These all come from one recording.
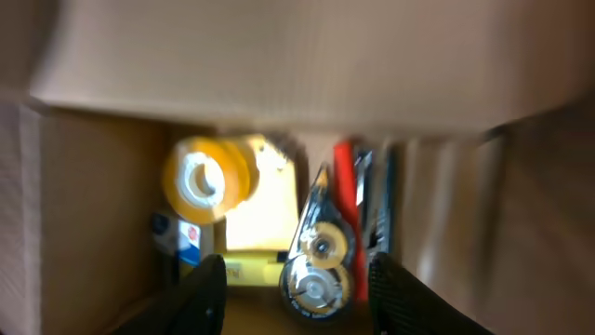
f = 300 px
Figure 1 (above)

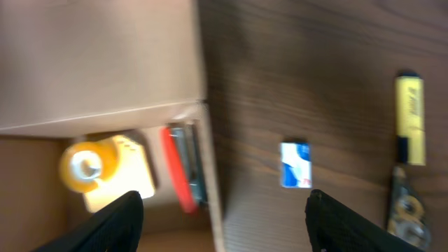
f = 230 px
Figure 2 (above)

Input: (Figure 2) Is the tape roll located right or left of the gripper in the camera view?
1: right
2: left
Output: 2
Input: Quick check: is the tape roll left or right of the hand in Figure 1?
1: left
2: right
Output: 1
